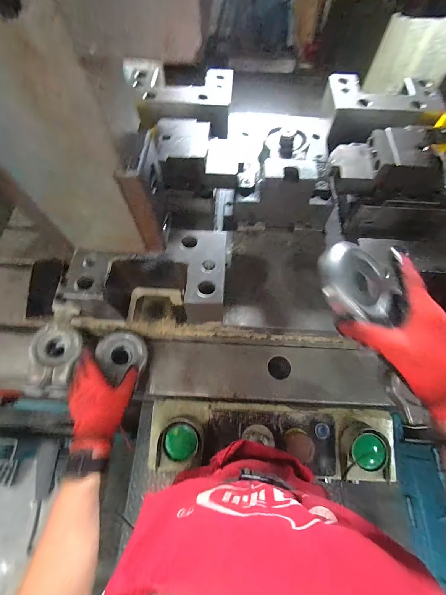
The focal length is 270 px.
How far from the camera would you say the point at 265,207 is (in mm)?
526

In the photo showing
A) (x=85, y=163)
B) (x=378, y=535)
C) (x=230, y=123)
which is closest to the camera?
(x=85, y=163)

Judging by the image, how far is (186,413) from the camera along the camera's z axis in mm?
551

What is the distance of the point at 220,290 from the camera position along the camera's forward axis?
398 millimetres

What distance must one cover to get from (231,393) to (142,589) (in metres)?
0.394

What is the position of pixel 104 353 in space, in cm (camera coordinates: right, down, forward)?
(-23.1, 10.9, 52.0)

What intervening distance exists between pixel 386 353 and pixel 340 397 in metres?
0.332

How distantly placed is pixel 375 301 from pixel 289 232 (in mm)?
282

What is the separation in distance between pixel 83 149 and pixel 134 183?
3.9 cm

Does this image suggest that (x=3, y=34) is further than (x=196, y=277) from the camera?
No

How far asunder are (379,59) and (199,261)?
3.813ft

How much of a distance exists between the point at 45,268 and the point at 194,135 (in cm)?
47.5

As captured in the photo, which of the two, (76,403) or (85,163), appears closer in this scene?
(85,163)

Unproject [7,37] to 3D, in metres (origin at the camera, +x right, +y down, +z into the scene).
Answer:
(-0.100, -0.121, 0.123)

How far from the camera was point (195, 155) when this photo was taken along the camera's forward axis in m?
0.467

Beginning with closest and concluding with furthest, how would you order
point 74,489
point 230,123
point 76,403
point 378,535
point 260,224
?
point 378,535, point 74,489, point 76,403, point 260,224, point 230,123

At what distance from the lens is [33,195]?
212mm

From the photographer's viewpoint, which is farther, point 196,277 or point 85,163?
point 196,277

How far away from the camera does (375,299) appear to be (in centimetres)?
31.8

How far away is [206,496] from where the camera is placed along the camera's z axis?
26.4cm

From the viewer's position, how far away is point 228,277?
1.719 feet

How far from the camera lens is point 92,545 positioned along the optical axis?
1.038 feet

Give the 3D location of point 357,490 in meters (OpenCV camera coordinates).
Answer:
(0.626, 0.900, 1.239)
